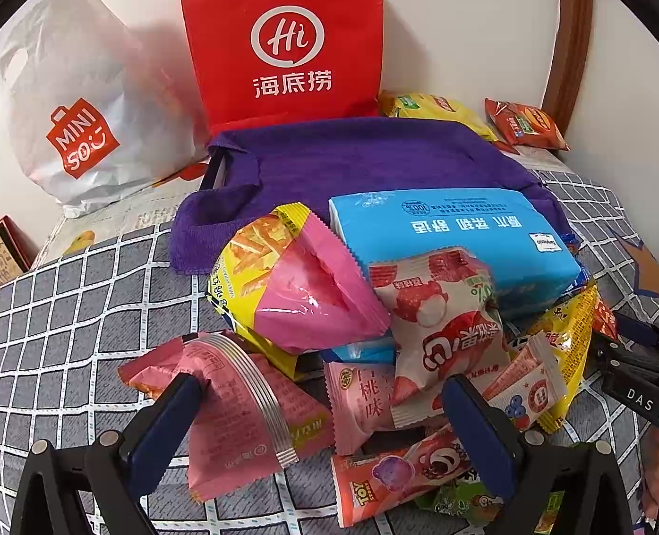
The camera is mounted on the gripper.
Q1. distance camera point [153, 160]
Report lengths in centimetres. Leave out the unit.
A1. 30.3

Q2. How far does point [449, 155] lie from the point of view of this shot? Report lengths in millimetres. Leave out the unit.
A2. 334

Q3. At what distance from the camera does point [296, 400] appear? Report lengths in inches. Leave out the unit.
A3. 4.6

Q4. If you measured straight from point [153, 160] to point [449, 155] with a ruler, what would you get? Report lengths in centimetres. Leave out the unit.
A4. 37.6

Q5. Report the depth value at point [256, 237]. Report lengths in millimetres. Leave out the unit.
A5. 135

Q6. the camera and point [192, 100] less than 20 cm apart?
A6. Nope.

